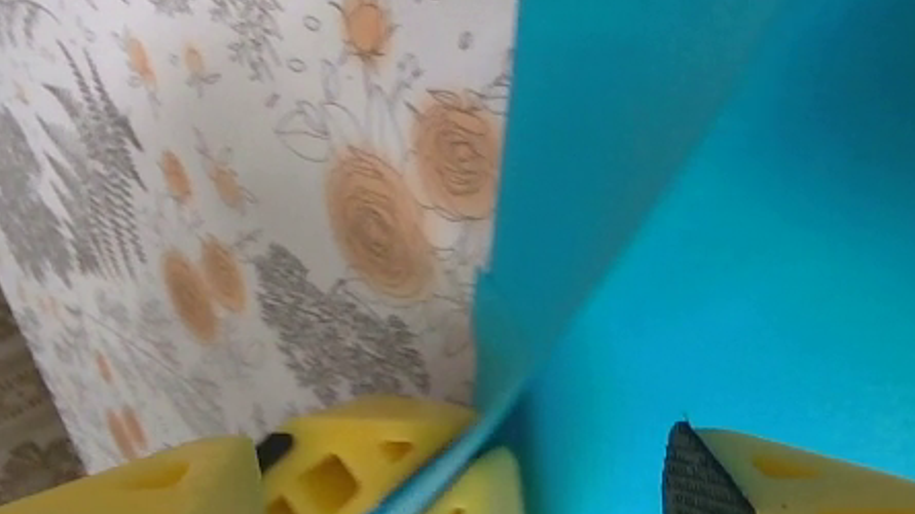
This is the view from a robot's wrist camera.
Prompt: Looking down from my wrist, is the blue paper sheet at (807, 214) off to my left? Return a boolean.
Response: false

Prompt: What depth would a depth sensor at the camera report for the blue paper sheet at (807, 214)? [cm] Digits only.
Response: 11.7

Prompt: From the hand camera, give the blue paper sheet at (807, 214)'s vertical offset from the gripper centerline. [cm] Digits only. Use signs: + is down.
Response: -1.5

